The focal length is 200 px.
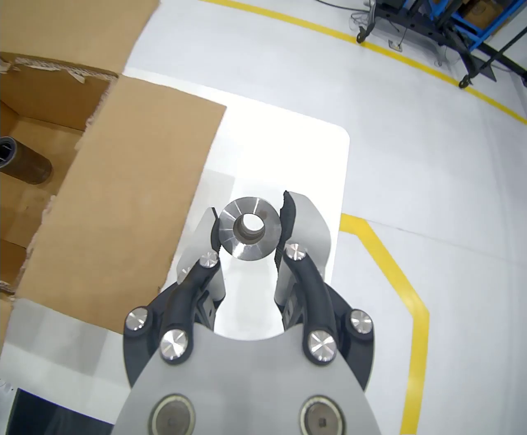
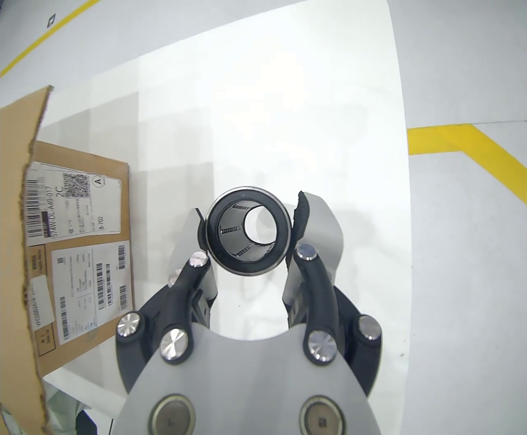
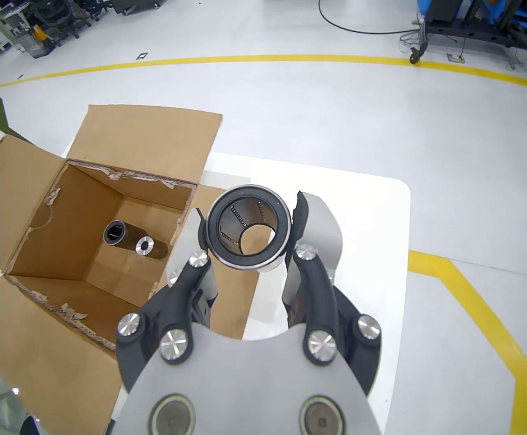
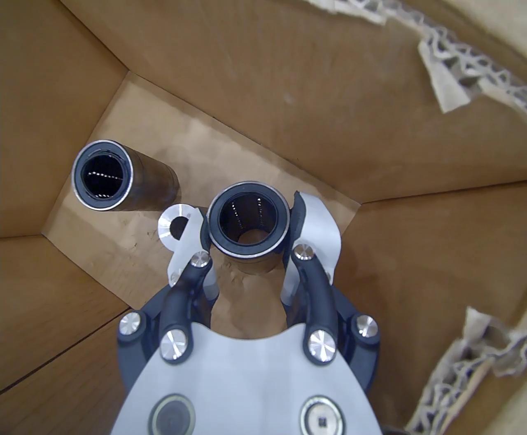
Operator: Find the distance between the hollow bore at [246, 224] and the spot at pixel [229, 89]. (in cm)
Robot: The spot at pixel [229, 89] lies at a distance from the hollow bore at [246, 224] of about 9.6 cm.
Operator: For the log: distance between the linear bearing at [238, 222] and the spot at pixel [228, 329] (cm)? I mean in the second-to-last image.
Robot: The distance from the linear bearing at [238, 222] to the spot at pixel [228, 329] is 13.8 cm.
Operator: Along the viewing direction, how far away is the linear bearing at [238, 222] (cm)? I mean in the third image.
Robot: The camera sees the linear bearing at [238, 222] at a depth of 13.5 cm.
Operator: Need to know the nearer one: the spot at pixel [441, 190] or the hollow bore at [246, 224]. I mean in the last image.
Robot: Between the spot at pixel [441, 190] and the hollow bore at [246, 224], the one that comes first in depth is the spot at pixel [441, 190].
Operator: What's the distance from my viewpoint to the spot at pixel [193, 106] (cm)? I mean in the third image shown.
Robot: Relative to the camera, the spot at pixel [193, 106] sits at a depth of 154.0 cm.
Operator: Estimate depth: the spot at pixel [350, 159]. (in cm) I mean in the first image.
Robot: The spot at pixel [350, 159] lies at roughly 115.9 cm from the camera.
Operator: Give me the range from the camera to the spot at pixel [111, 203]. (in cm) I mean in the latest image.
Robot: The depth of the spot at pixel [111, 203] is 13.3 cm.
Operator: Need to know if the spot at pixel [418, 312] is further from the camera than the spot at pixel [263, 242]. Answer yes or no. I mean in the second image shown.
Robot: yes
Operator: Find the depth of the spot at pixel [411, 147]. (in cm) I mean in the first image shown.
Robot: The photo places the spot at pixel [411, 147] at a depth of 125.3 cm.
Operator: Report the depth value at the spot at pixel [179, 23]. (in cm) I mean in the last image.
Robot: The spot at pixel [179, 23] lies at roughly 8.6 cm from the camera.
